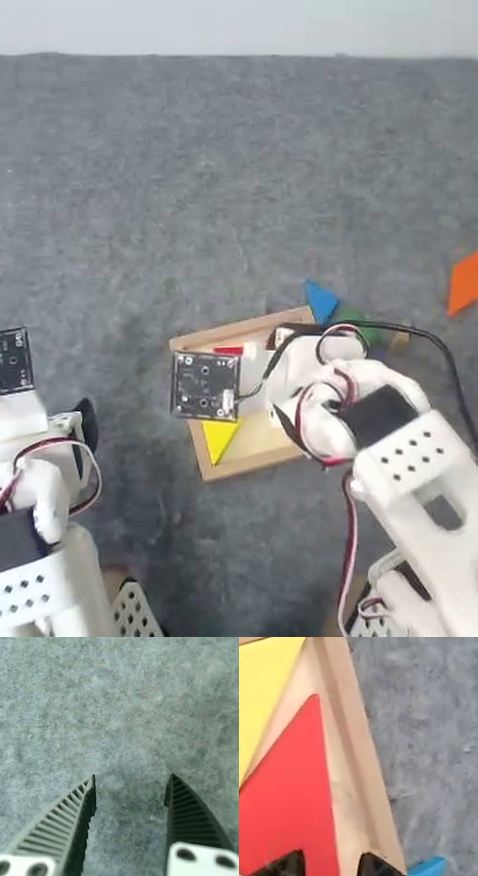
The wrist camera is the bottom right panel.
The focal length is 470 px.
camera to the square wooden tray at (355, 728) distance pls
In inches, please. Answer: Around 7.7 inches.
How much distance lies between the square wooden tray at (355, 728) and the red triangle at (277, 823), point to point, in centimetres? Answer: Around 5.1 centimetres.
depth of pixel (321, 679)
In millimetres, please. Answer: Around 187 millimetres.
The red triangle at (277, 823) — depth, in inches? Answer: Around 7.0 inches.
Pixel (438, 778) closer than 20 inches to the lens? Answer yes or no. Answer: Yes.
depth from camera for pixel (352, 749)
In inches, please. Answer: Around 7.7 inches.
